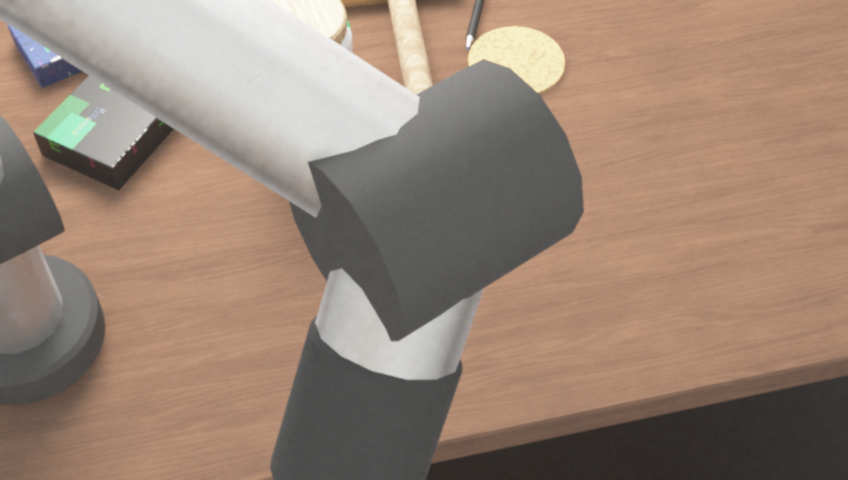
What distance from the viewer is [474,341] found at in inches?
34.69

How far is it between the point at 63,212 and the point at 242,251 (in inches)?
6.05

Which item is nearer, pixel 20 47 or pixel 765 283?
pixel 765 283

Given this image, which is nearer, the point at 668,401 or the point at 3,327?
the point at 3,327

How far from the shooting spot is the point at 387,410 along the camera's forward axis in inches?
19.70

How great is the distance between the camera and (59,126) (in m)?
0.967

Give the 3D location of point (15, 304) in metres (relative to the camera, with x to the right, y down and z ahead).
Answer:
(-0.276, 0.044, 0.792)

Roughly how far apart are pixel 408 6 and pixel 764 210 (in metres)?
0.363

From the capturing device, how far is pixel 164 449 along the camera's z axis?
827 millimetres

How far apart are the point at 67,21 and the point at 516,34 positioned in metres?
0.664

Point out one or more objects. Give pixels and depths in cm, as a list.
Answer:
- coaster (522, 55): 105.7 cm

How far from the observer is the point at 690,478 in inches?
66.98

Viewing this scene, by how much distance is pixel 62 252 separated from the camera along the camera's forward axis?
92.8cm

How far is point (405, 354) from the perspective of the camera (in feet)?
1.621

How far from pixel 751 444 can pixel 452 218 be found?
1.394 meters

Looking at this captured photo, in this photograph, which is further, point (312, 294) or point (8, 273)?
point (312, 294)

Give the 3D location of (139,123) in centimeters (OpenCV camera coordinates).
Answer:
(-23.5, -9.6, 97.0)

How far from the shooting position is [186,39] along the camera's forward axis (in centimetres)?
45.5
